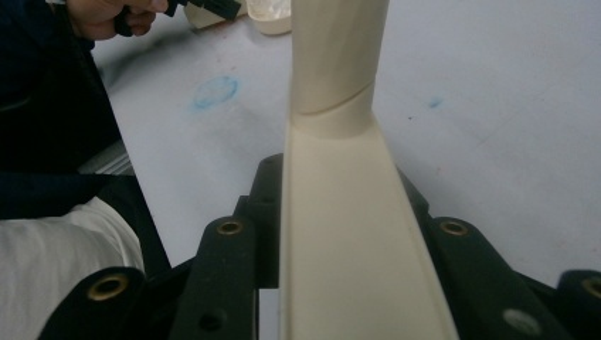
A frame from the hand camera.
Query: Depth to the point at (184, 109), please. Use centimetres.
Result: About 31.3 cm.
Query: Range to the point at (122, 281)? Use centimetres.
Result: I'd estimate 6.1 cm.
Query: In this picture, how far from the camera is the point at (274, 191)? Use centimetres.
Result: Its depth is about 8.9 cm.
